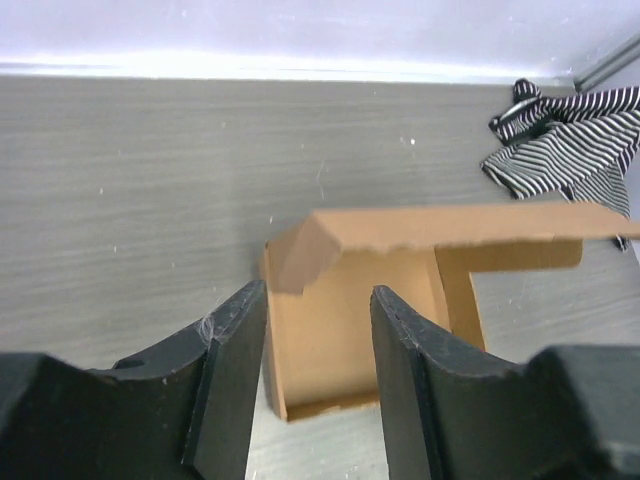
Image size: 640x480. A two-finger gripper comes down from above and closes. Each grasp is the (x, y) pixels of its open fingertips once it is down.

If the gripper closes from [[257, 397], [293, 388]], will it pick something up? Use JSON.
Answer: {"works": true}

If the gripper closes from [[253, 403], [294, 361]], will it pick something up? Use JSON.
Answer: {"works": true}

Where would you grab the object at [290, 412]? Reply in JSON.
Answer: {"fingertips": [[275, 428], [295, 398]]}

